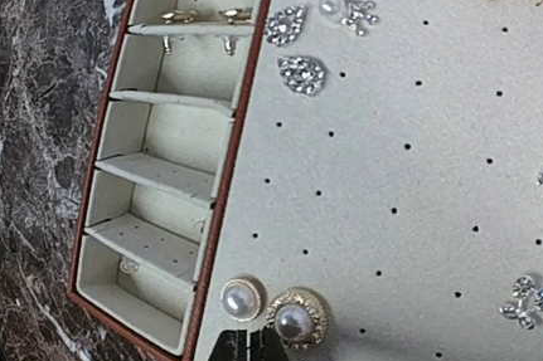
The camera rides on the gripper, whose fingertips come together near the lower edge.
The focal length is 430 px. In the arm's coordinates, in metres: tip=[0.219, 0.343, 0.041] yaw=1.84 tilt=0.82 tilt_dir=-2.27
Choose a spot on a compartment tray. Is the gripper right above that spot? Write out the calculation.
Compartment tray: at (423, 140)
Spot straight below the gripper: (266, 338)
Offset right in the picture ~ 0.040 m
Offset up in the picture ~ 0.048 m
Picture right, in the arm's axes = (cos(yaw), sin(yaw)) = (cos(1.84), sin(1.84)) = (-0.266, 0.964)
Picture up, in the arm's axes = (-sin(yaw), cos(yaw)) = (-0.964, -0.266)
Move = offset right * picture right + offset up * picture up = 0.040 * (-0.266, 0.964) + 0.048 * (-0.964, -0.266) = (-0.057, 0.026) m
New position = tip + move = (0.219, 0.343) + (-0.057, 0.026) = (0.162, 0.369) m
Length of the move = sqrt((-0.057)**2 + 0.026**2) = 0.063 m
Lined up (within 0.02 m)? 0.063 >= 0.02, so no
